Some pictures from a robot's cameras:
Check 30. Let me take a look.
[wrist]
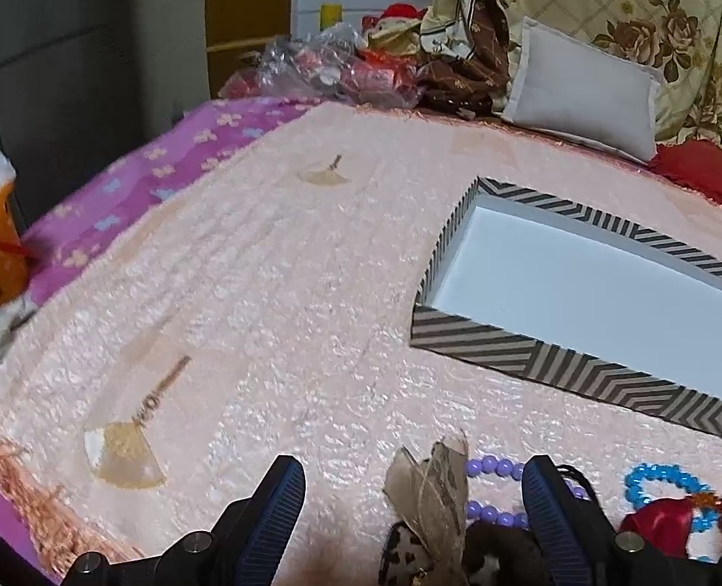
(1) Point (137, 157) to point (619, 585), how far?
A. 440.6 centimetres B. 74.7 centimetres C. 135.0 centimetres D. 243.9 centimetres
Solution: B
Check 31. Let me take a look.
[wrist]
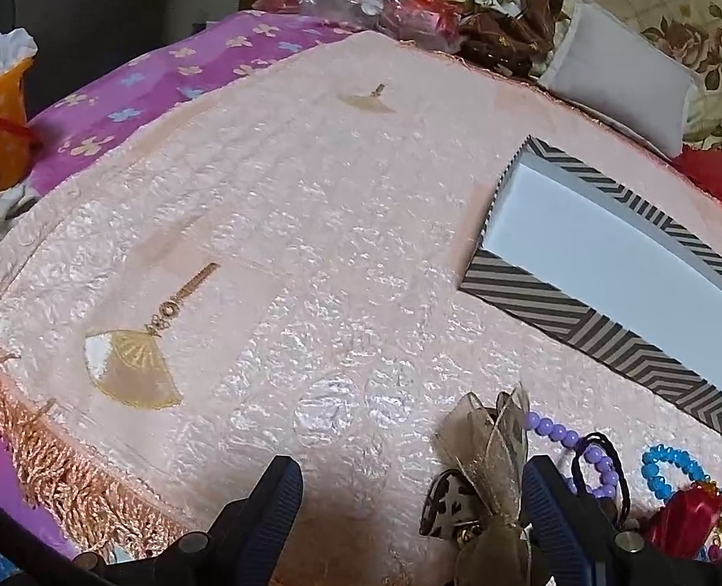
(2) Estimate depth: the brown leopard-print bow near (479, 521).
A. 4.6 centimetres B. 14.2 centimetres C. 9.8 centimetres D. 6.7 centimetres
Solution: B
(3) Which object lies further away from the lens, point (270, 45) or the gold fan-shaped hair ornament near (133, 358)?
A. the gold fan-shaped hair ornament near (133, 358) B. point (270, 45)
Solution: B
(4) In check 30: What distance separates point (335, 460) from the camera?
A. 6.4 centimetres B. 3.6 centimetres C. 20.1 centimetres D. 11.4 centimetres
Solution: C
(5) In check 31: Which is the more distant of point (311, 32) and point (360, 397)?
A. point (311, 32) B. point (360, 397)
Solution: A
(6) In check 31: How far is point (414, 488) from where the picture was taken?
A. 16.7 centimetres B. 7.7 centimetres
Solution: A
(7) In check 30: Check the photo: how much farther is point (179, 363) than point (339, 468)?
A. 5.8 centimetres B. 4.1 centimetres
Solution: A
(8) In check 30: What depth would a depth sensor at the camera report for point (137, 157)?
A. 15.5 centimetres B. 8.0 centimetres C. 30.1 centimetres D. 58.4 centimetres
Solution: D
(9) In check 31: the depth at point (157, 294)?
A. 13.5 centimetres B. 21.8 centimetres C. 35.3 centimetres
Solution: B
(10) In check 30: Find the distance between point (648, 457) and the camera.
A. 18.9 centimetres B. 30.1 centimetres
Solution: A
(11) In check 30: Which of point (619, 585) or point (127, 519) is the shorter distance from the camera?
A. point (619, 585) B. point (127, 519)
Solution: A
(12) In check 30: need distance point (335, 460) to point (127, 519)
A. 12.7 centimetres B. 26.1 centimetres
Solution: A
